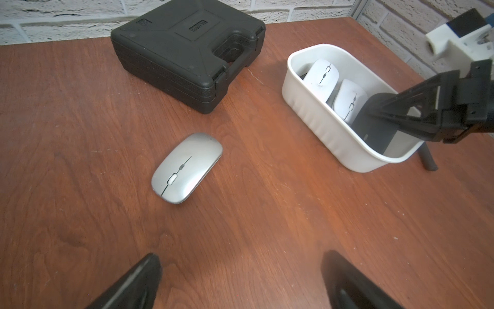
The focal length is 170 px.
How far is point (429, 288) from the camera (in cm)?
23.8
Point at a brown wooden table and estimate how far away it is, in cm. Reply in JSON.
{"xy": [267, 227], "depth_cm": 23.8}
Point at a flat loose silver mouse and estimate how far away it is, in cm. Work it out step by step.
Position in the image: (187, 167)
Edge pixels: (161, 196), (211, 136)
Size in the image = √((211 − 161)² + (196 − 136)²) = 78 px
True size ≈ 10.7 cm
Distance from the camera = focal length × true size ÷ size in the image = 170 × 10.7 ÷ 78 = 23.3 cm
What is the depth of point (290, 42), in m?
0.469
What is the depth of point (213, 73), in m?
0.266
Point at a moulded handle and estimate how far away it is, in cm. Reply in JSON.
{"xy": [240, 64], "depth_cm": 32.5}
